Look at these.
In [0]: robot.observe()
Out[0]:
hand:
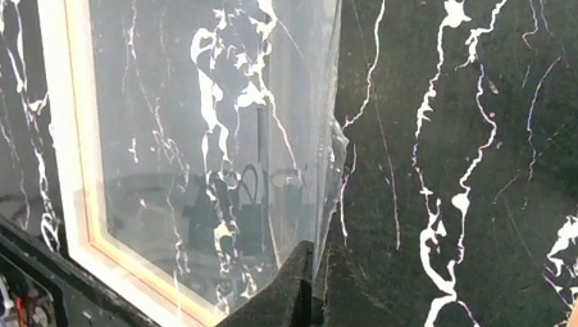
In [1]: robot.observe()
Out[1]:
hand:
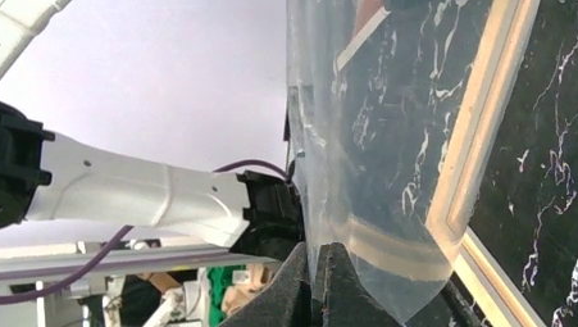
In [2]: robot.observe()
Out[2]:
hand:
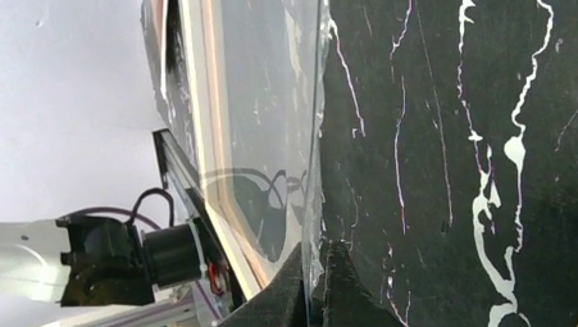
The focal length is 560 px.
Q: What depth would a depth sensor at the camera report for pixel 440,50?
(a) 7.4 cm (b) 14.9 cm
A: (b) 14.9 cm
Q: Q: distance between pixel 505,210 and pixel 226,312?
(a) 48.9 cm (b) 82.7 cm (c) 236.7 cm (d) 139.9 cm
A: (a) 48.9 cm
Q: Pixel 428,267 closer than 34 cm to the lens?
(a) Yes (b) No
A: (a) Yes
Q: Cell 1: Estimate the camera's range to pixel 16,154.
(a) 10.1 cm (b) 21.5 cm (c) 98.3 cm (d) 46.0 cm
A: (d) 46.0 cm
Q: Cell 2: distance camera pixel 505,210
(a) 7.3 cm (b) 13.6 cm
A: (b) 13.6 cm
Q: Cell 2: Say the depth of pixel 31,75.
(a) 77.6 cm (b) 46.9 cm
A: (a) 77.6 cm
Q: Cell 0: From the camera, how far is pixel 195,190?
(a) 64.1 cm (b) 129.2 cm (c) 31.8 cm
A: (c) 31.8 cm
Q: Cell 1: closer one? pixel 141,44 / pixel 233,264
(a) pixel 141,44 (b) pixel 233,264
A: (a) pixel 141,44
